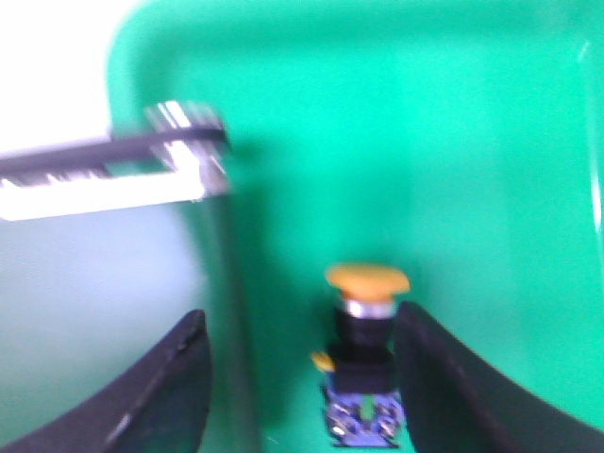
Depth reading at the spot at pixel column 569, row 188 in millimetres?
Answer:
About 258 millimeters from the camera.
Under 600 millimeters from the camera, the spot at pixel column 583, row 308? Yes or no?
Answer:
yes
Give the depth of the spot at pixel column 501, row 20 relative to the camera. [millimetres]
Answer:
Maybe 236 millimeters.
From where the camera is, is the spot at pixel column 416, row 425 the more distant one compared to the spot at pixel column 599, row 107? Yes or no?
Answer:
no
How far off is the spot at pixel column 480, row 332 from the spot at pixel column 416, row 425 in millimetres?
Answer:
That's roughly 171 millimeters.
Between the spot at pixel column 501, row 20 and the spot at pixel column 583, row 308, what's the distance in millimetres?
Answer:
Just about 160 millimeters.
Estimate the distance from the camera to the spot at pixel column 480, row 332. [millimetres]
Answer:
Somewhere near 251 millimeters.
